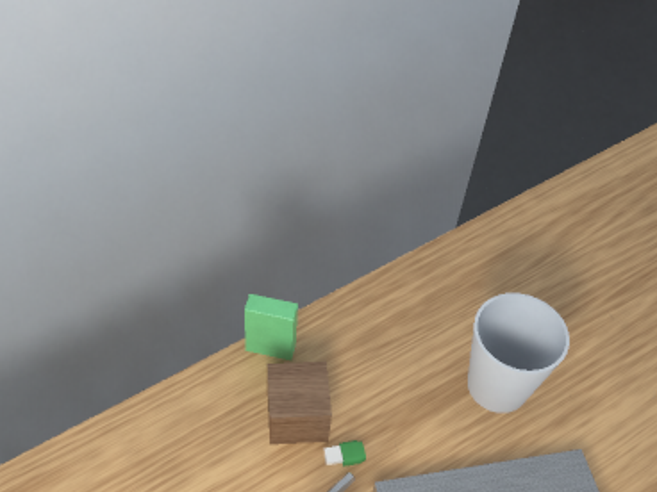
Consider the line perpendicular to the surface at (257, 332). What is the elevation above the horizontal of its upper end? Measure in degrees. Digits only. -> 0
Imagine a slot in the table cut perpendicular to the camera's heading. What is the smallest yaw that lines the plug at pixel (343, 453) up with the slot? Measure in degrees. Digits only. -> 13
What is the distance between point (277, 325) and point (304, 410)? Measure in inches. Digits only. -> 3
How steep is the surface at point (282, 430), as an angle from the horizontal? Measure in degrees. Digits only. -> 90
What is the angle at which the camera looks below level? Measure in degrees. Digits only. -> 52
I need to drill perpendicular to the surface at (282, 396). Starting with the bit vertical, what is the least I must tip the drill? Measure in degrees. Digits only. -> 0
